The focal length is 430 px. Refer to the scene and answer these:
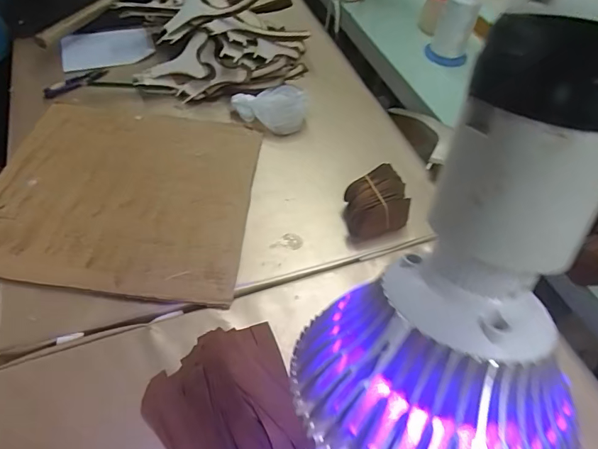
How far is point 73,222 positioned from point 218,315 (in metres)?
0.203

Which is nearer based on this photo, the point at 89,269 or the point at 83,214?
the point at 89,269

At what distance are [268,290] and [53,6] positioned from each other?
60.9 centimetres

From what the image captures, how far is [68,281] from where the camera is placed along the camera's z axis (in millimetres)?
436

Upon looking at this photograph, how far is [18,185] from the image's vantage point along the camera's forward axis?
20.15 inches

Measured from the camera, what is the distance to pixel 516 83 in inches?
3.65

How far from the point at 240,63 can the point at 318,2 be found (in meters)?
0.439

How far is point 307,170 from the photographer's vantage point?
1.854 ft

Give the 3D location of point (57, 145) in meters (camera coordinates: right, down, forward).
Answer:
(-0.305, -0.100, 0.549)

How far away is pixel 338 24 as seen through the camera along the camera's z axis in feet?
2.609

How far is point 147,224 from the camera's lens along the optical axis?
49.0 centimetres

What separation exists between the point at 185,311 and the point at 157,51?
421 mm

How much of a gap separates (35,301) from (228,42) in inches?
16.35

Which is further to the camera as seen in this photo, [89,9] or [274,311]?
[89,9]

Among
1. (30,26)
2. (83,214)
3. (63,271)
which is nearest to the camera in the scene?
(63,271)

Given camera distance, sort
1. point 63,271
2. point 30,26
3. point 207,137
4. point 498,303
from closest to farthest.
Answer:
point 498,303, point 63,271, point 207,137, point 30,26

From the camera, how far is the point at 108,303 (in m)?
0.435

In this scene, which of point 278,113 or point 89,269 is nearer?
point 89,269

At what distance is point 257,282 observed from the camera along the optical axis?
0.463m

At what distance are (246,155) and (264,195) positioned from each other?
0.065 m

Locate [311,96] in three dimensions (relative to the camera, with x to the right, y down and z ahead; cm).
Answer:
(1.9, -19.1, 65.3)

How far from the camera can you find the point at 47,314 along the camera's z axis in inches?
16.65

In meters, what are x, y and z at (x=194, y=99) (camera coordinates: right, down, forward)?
(-0.149, -0.178, 0.621)
